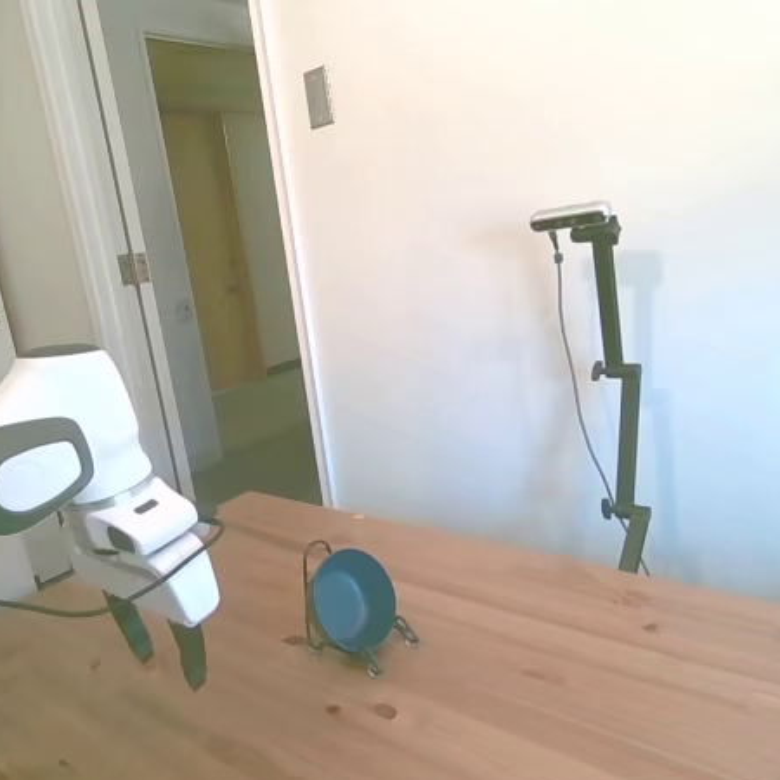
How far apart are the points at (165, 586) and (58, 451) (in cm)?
15.4
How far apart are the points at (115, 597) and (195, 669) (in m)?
0.112
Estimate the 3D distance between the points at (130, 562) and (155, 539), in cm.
7.4
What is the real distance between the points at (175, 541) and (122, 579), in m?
0.095
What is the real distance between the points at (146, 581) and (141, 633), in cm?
13.2
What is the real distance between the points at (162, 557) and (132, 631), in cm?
17.9
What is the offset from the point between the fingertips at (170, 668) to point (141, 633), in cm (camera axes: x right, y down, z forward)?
-3.5, -3.0, 1.7
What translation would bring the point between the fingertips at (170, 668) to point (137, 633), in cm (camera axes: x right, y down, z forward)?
-3.8, -3.2, 1.3
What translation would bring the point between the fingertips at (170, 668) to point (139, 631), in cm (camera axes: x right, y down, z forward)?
-3.7, -3.3, 1.5
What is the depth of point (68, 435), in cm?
54.0
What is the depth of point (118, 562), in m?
0.647
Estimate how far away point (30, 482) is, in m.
0.520
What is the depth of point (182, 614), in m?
0.597
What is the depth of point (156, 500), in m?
0.613
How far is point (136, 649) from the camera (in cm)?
71.6
